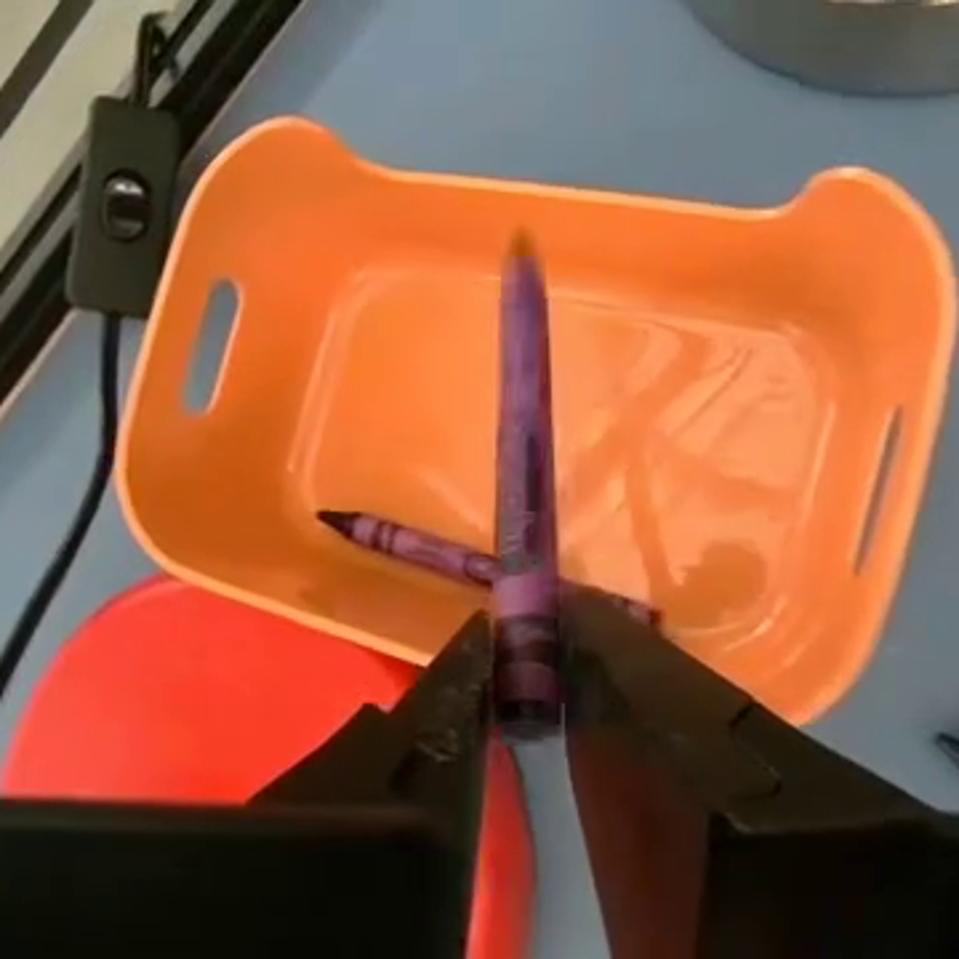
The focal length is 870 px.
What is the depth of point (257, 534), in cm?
22.1
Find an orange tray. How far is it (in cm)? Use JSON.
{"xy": [749, 320], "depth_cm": 20.3}
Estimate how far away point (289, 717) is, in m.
0.206
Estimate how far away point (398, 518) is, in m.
0.229
